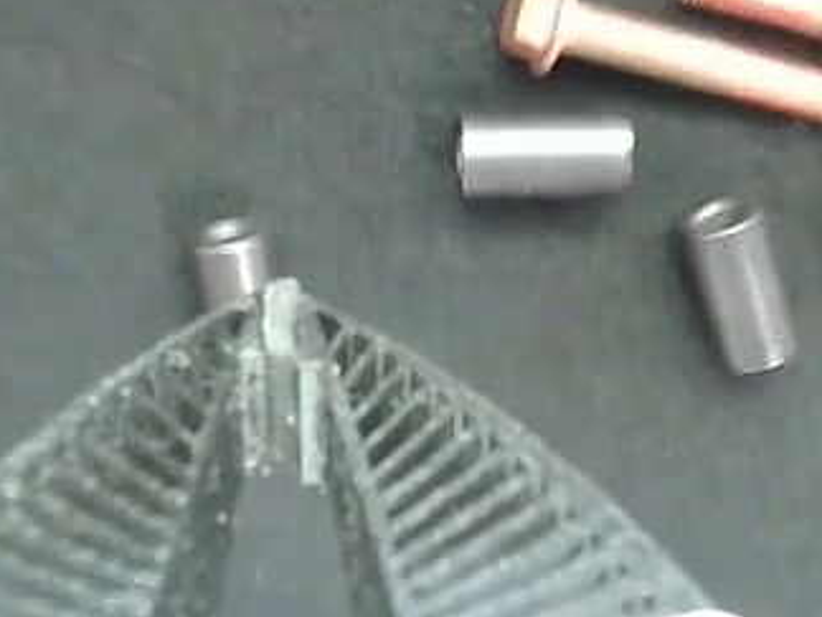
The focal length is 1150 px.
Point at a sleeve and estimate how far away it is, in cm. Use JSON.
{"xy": [229, 262], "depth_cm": 23.1}
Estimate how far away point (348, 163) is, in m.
0.234
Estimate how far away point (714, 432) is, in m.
0.250
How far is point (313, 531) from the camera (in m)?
0.254
